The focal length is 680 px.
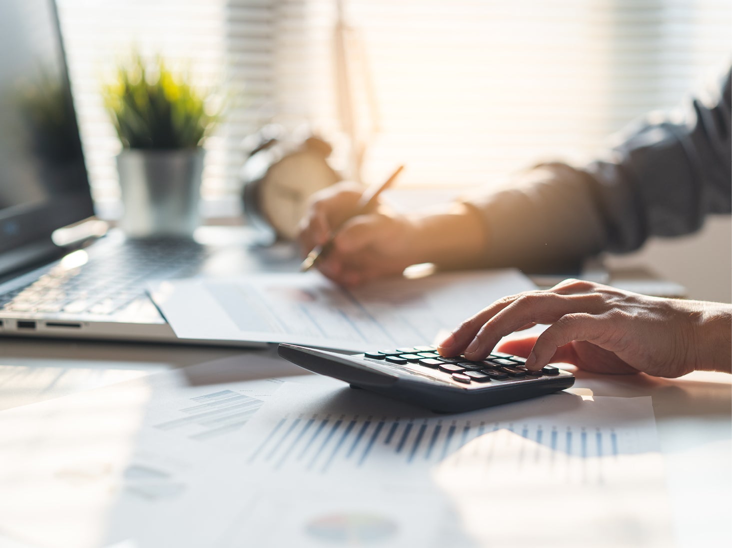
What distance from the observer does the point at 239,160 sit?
1600 mm

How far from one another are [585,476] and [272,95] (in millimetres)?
1396

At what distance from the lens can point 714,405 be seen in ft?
1.46

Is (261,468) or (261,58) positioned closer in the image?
(261,468)

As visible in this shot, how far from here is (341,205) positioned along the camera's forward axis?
0.89 m

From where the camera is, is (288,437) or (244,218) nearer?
(288,437)

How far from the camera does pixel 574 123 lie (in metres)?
1.67

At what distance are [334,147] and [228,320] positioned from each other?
695 mm

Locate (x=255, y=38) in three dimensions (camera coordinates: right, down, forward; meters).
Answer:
(-0.25, -0.54, 1.57)

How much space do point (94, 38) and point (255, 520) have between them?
4.86 feet

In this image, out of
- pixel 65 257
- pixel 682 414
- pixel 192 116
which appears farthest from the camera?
pixel 192 116

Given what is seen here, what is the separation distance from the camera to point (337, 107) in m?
1.46

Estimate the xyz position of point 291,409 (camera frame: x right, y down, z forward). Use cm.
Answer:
(-5, 9, 43)

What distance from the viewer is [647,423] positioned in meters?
0.41

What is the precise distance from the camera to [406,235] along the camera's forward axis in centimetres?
88

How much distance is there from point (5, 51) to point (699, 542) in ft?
3.11

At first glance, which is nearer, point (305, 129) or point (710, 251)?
point (305, 129)

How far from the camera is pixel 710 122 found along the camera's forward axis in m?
0.95

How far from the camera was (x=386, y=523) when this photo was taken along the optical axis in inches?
11.4

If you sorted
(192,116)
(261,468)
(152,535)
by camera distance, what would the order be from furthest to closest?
1. (192,116)
2. (261,468)
3. (152,535)

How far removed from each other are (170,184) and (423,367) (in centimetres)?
77

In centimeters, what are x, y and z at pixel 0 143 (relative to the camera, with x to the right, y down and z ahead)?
(-46, -16, 86)

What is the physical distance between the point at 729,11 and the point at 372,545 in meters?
1.81
